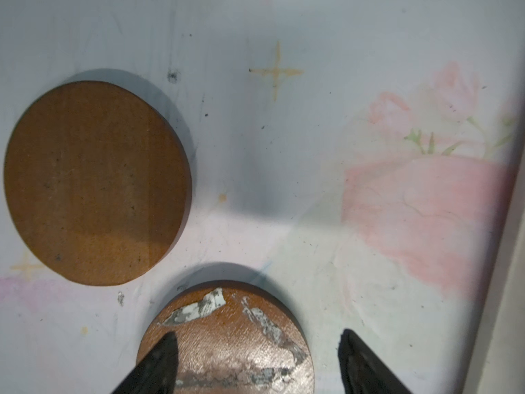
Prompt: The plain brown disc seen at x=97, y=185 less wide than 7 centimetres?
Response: nope

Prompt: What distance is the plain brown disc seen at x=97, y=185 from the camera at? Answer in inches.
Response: ~5.4 inches

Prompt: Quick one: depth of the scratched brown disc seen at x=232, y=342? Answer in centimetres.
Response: ~13.9 centimetres

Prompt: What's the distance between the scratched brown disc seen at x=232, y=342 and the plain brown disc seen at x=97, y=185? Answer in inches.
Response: ~4.7 inches

